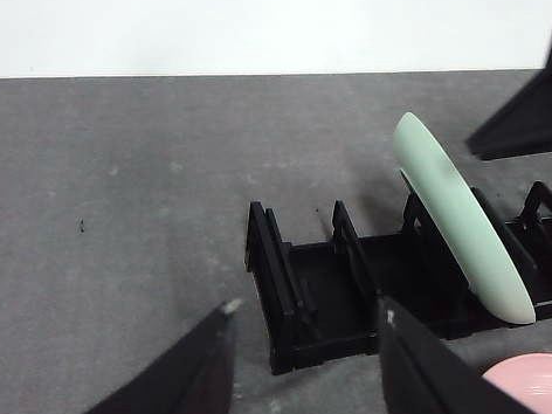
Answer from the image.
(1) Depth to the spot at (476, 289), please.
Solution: I'd estimate 39.2 cm.
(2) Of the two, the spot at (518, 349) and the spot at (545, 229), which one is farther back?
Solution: The spot at (545, 229) is the farther one.
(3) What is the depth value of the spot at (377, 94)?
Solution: I'd estimate 76.1 cm.
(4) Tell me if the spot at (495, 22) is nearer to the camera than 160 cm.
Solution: yep
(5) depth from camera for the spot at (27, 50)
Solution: Looks like 68.6 cm.
